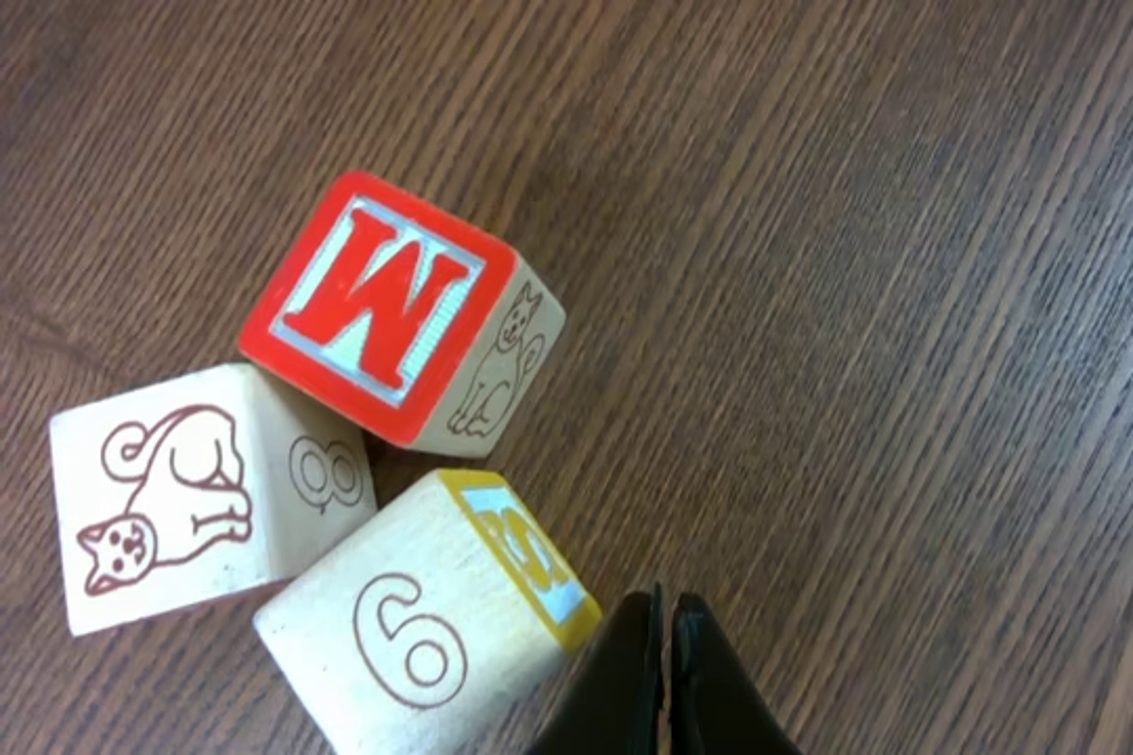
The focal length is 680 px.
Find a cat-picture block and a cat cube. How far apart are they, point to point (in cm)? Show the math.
Cat-picture block: at (408, 315), depth ≈ 9.1 cm
Cat cube: at (212, 475), depth ≈ 8.9 cm
Difference across the image ≈ 3.3 cm
Depth difference = 9.1 - 8.9 = 0.2 cm
Total distance = √(difference across the image² + depth difference²) = √(3.3² + 0.2²) = 3.3 cm
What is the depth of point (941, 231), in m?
0.118
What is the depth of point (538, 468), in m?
0.116
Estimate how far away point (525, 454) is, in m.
0.117
